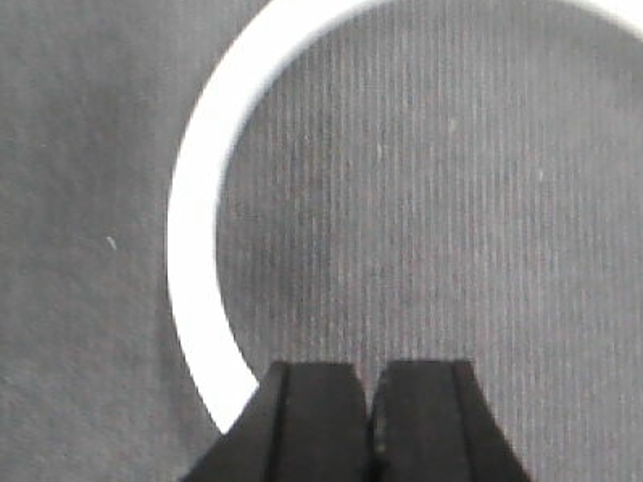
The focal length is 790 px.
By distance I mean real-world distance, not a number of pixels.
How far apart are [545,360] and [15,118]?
0.154 metres

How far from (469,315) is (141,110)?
0.341ft

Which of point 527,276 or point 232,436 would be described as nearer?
point 232,436

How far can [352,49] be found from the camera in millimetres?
216

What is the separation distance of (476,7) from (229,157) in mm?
81

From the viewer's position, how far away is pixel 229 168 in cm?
21.4

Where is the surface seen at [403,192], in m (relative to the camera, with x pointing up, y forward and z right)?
(0.013, 0.214, 0.023)

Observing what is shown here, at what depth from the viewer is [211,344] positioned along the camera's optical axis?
0.663ft

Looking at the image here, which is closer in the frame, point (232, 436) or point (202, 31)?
point (232, 436)

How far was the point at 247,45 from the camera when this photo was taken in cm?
20.6

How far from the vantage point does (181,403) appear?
0.686ft

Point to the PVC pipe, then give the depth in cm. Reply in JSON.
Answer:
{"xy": [286, 7], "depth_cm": 20.6}

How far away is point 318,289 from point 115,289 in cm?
5.3

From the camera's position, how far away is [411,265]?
0.701 feet

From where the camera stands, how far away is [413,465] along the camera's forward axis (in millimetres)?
84

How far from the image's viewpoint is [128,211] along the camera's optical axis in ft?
0.691

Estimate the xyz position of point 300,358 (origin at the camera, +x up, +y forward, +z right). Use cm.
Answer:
(-3.0, 20.4, -0.5)
